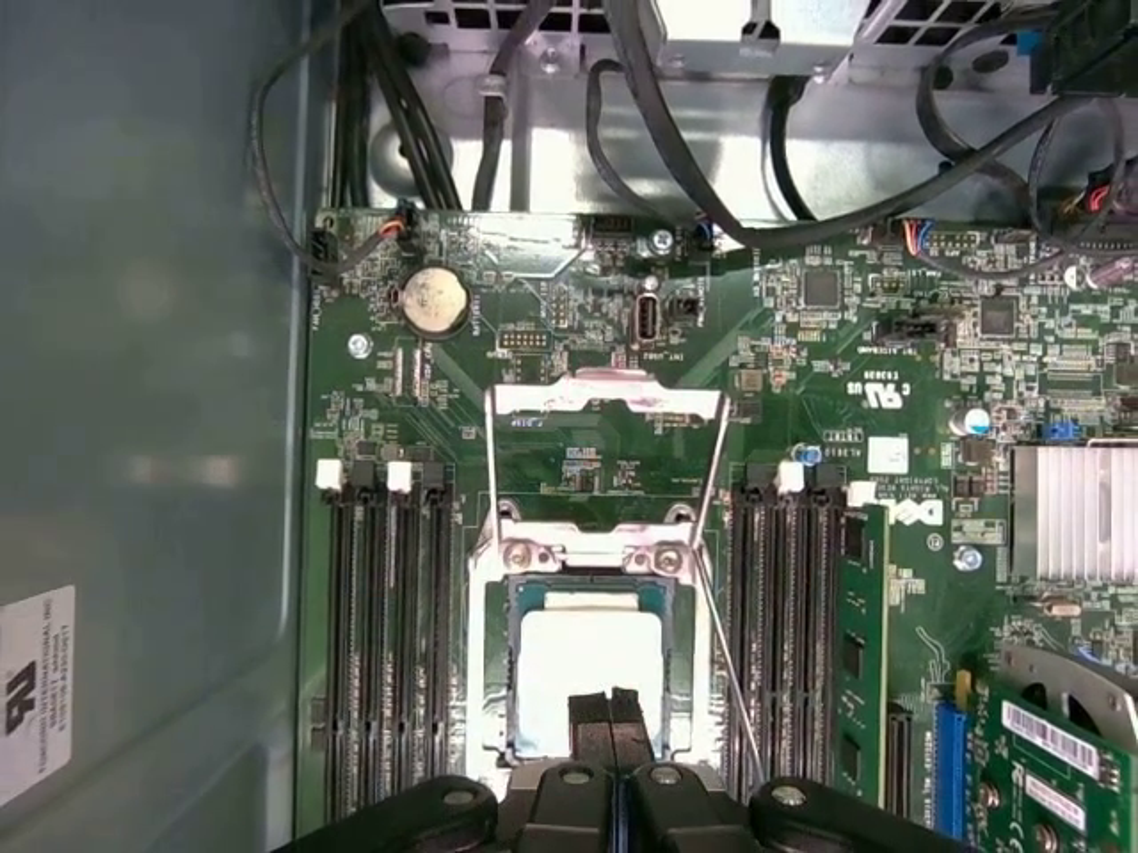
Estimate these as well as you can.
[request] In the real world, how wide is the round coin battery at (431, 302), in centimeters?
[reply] Somewhere near 2.1 cm.
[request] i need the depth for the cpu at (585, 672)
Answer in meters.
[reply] It's about 0.211 m away.
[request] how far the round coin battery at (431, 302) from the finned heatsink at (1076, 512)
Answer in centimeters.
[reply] Just about 20.8 cm.
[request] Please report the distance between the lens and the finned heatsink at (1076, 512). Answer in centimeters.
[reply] Roughly 21.3 cm.
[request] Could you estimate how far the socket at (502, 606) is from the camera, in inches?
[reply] 8.6 in from the camera.
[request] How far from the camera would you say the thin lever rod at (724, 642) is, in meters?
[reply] Approximately 0.219 m.
